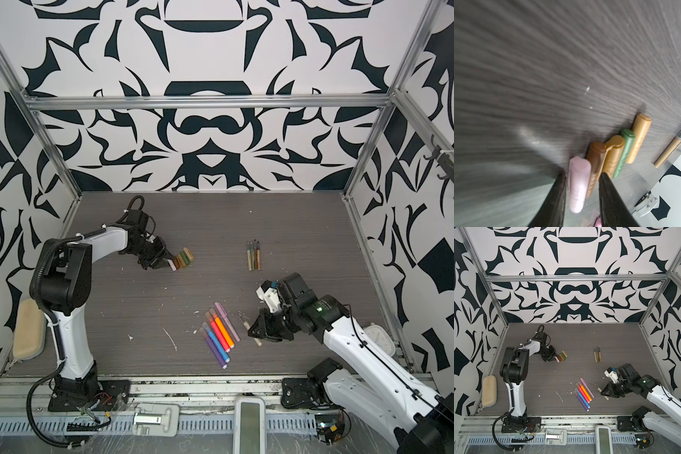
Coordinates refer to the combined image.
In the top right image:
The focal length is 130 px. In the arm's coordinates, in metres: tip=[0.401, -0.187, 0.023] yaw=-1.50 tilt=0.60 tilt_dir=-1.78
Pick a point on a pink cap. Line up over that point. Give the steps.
Pink cap: pixel (577, 193)
Spot straight below the gripper: (580, 181)
Gap right in the image ≈ -0.005 m
Gap up in the image ≈ -0.004 m
Image right, in the arm's axes = (cos(yaw), sin(yaw)) = (cos(-1.50), sin(-1.50)) = (0.071, -0.997)
Image up, in the arm's axes = (-sin(yaw), cos(yaw)) = (0.997, 0.071)
Move = gap right * image right + gap up * image up = -0.005 * (0.071, -0.997) + (-0.004) * (0.997, 0.071) = (-0.004, 0.005) m
Goal = tip + move = (0.401, -0.187) + (-0.004, 0.005) = (0.397, -0.182) m
Length of the move = sqrt((-0.004)^2 + 0.005^2) = 0.006 m
Lined up before the move (within 0.02 m)? 0.006 < 0.02, so yes
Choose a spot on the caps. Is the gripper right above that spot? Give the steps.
Caps: pixel (613, 155)
Spot straight below the gripper: (580, 181)
Gap right in the image ≈ 0.031 m
Gap up in the image ≈ 0.006 m
Image right, in the arm's axes = (cos(yaw), sin(yaw)) = (cos(-1.50), sin(-1.50)) = (0.071, -0.997)
Image up, in the arm's axes = (-sin(yaw), cos(yaw)) = (0.997, 0.071)
Move = gap right * image right + gap up * image up = 0.031 * (0.071, -0.997) + 0.006 * (0.997, 0.071) = (0.008, -0.030) m
Goal = tip + move = (0.401, -0.187) + (0.008, -0.030) = (0.409, -0.217) m
Length of the move = sqrt(0.008^2 + (-0.030)^2) = 0.031 m
Lined up (within 0.02 m)? 0.031 >= 0.02, so no
